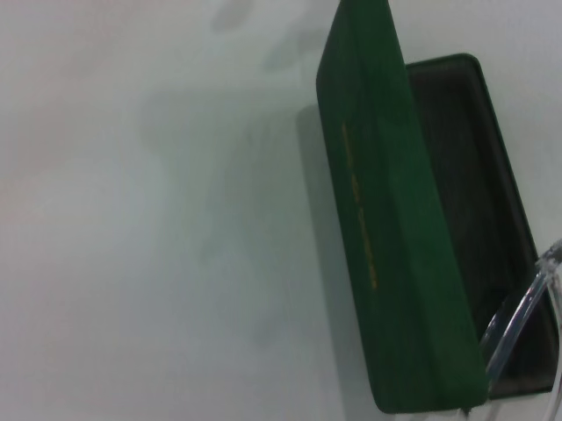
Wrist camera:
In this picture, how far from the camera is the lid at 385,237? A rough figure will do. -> Roughly 19 centimeters
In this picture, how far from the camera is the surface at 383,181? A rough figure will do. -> Roughly 19 centimeters
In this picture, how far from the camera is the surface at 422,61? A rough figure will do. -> Roughly 26 centimeters
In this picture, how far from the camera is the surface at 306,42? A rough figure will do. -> Roughly 29 centimeters
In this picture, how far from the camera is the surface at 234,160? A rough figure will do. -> Roughly 28 centimeters
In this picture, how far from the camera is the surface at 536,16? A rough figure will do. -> Roughly 28 centimeters
